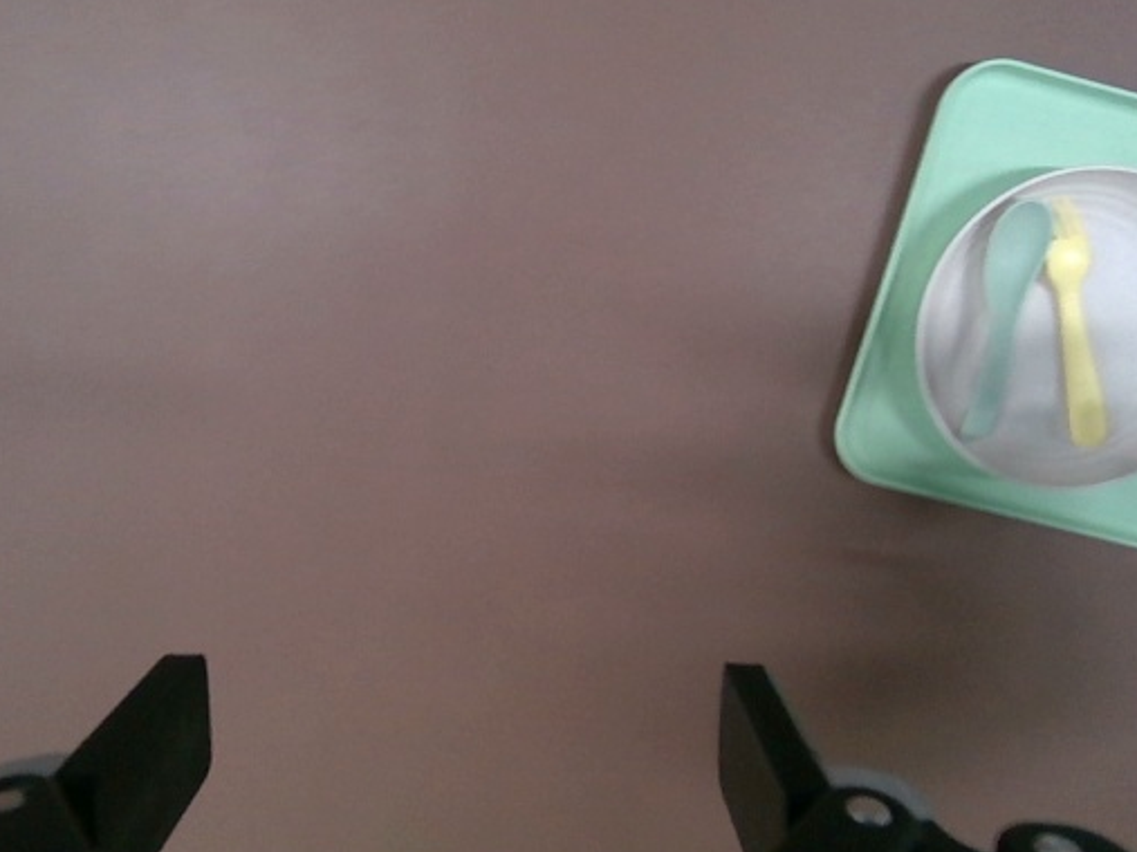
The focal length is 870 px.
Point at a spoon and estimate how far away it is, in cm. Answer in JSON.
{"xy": [1019, 241], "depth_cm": 52.2}
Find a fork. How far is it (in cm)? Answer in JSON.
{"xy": [1068, 256], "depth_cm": 52.3}
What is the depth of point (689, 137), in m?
0.530
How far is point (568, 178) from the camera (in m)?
0.534
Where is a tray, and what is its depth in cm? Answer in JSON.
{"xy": [1014, 122], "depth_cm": 52.3}
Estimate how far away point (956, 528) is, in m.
0.571
